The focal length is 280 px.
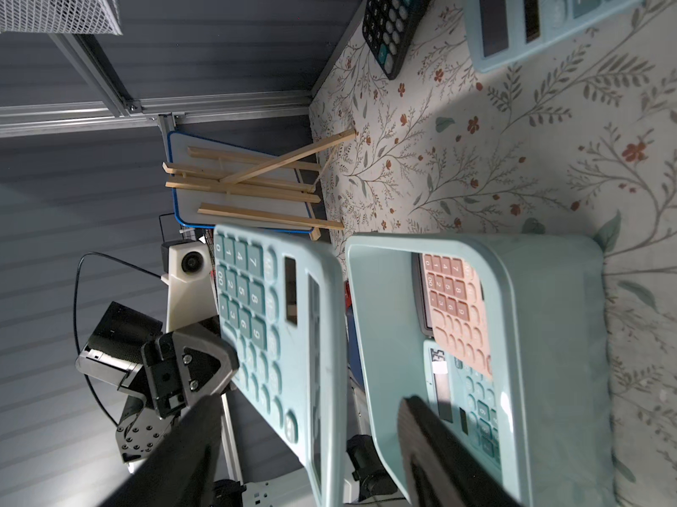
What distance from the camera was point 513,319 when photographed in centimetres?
17.7

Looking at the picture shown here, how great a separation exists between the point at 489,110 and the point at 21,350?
95.0cm

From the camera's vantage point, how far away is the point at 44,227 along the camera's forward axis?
57.5 cm

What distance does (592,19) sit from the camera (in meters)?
0.213

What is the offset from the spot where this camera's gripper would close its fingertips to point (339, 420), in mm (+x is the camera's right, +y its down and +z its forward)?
(8, 12, 17)

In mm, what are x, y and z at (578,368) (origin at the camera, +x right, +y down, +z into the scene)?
(177, 80, 232)

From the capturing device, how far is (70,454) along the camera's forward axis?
0.600 meters

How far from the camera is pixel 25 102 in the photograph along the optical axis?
53.1cm

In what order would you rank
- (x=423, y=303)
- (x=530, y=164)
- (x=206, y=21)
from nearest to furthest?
(x=530, y=164) → (x=423, y=303) → (x=206, y=21)

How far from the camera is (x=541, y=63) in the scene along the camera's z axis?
0.262 m

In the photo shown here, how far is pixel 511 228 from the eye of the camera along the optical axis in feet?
1.046

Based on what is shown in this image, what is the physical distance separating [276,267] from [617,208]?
10.53 inches

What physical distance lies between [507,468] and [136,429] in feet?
1.143

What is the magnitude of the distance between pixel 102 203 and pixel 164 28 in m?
0.393

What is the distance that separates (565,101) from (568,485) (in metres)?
0.277

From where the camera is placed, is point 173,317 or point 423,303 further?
point 423,303

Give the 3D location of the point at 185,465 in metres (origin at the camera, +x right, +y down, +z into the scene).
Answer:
(-0.036, 0.047, 0.065)

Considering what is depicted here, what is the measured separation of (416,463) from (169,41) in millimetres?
665

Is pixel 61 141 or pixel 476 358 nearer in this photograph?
pixel 476 358

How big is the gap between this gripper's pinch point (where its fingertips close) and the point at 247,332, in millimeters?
91

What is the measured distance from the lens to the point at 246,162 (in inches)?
23.42

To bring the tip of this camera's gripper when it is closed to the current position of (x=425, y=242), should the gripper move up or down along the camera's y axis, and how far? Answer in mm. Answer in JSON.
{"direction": "up", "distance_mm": 57}

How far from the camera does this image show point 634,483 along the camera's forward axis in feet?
0.892

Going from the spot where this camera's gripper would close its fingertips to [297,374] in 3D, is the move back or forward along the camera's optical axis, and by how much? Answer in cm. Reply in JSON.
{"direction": "forward", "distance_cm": 3.5}

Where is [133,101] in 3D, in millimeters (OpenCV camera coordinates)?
(-478, -331, 615)

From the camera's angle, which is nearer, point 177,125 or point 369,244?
point 369,244

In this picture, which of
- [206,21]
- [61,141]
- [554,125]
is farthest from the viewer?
[61,141]
